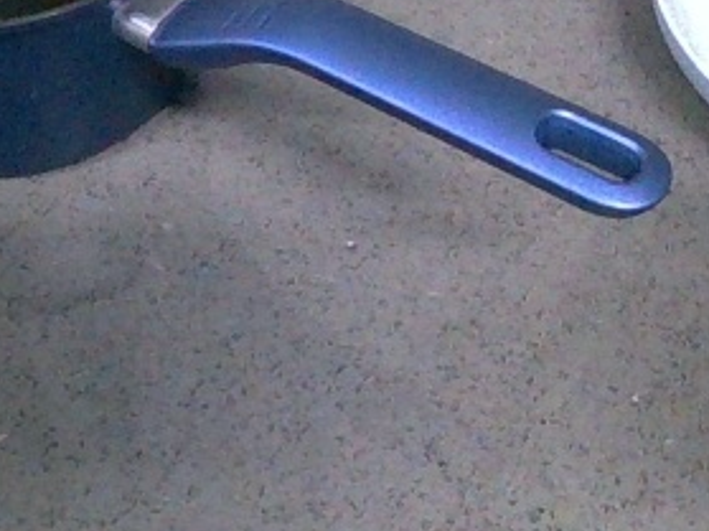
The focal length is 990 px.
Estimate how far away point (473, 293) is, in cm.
35.7
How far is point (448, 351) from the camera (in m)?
0.34
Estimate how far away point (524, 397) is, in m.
0.33
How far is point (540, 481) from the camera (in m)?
0.31
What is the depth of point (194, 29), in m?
0.33
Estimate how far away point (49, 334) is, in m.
0.34
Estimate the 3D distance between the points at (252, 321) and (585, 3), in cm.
23.4
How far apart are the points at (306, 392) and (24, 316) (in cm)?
10.1
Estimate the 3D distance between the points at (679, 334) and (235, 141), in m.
0.18
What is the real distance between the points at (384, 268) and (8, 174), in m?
0.14
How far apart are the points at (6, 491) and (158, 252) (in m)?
0.10
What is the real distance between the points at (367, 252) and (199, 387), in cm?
8.2
